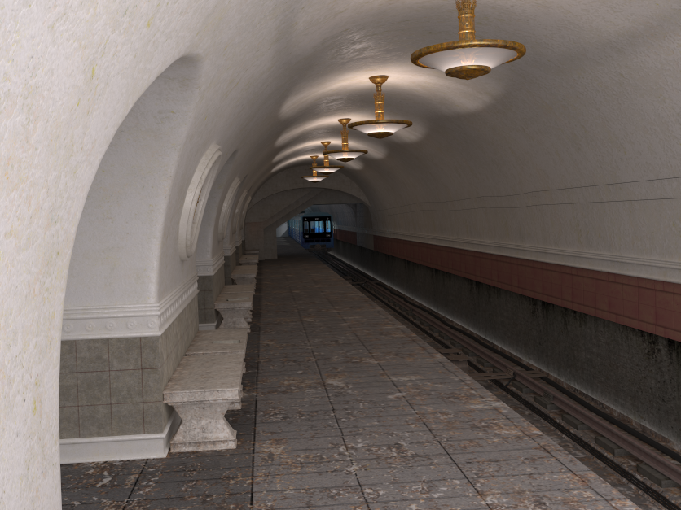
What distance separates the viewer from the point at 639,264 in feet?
30.1

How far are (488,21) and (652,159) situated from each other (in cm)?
247

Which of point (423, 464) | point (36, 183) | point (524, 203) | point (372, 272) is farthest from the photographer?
point (372, 272)

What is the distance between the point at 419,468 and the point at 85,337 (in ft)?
9.05

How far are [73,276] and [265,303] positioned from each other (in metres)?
10.2

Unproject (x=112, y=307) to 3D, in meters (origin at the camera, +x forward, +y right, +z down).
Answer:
(5.67, -1.80, 0.41)

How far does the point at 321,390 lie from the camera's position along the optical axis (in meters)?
7.80

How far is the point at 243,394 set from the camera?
7.76m

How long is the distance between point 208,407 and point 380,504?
6.02 feet

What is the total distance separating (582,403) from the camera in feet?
34.8

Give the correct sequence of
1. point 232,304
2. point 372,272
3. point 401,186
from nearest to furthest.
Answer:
1. point 232,304
2. point 401,186
3. point 372,272

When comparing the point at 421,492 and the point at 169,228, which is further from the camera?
the point at 169,228

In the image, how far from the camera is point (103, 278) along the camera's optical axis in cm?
567

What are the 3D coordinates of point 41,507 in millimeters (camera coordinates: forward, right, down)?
(2766, -1138, 965)

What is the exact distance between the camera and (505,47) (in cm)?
599

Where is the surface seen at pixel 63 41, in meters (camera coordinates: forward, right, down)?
(2.17, -0.84, -0.65)

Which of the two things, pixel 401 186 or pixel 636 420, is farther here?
pixel 401 186

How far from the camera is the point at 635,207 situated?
906 cm

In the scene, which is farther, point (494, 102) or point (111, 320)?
point (494, 102)

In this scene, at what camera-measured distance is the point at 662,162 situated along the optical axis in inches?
319

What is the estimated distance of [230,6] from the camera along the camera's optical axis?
4044 mm

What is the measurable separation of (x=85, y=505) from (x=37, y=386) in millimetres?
2498

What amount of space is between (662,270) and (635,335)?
129 cm
